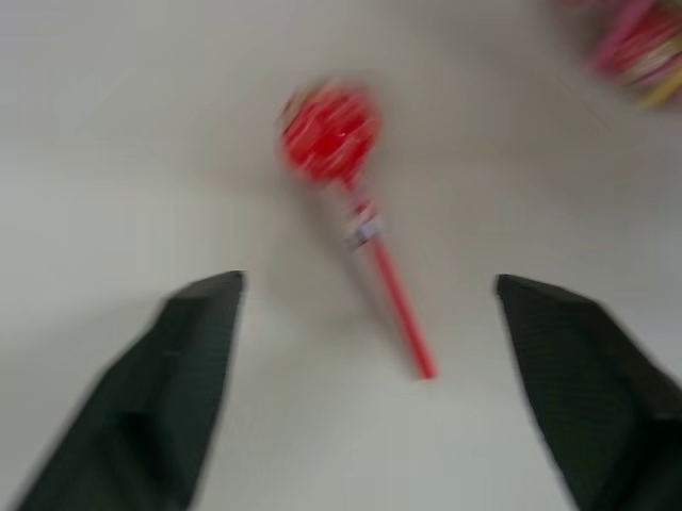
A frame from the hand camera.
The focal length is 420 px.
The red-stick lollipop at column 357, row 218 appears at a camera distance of 125 millimetres.
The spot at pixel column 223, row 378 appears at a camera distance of 84 millimetres.
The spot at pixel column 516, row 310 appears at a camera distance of 96 millimetres.
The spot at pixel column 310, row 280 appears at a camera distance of 122 millimetres.
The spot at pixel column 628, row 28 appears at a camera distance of 145 millimetres.
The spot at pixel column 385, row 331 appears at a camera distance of 121 millimetres.
